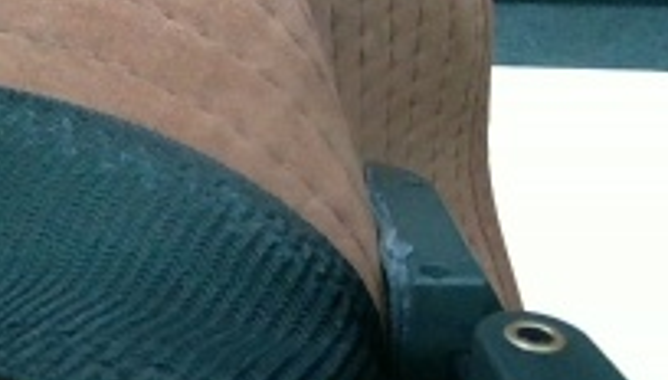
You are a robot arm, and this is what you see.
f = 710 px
Is the surface at <352, 378> less than 2 inches from the camera?
Answer:
nope
I want to know how far the surface at <352, 378> is from the surface at <155, 355>.
Answer:
0.8 inches
Need depth of the surface at <24, 250> from the camera.
Answer:
2.8 inches
Which one is closer up, the surface at <568, 266> or the surface at <270, 358>?
Answer:
the surface at <270, 358>
